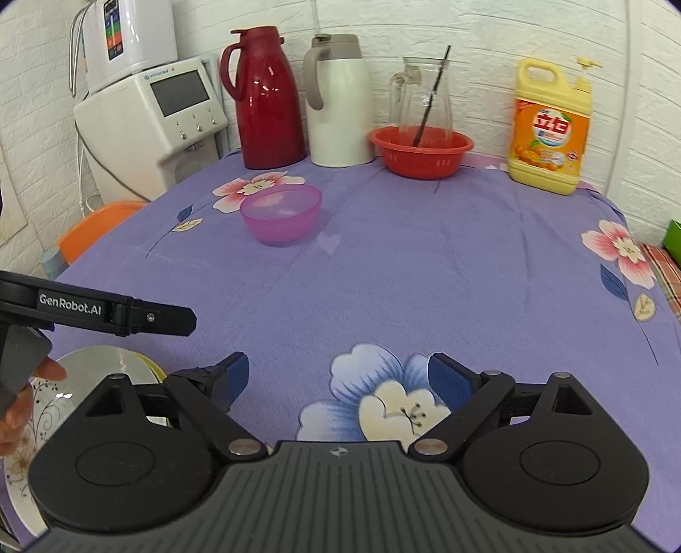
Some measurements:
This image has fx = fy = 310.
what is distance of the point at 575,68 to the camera 37.7cm
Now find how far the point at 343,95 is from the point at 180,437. 54.7cm
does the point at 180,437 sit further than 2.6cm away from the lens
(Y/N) Y
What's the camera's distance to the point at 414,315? 27.1cm
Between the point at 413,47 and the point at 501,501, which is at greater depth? the point at 413,47
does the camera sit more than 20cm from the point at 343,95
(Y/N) Y
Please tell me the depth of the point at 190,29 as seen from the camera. 58.5cm
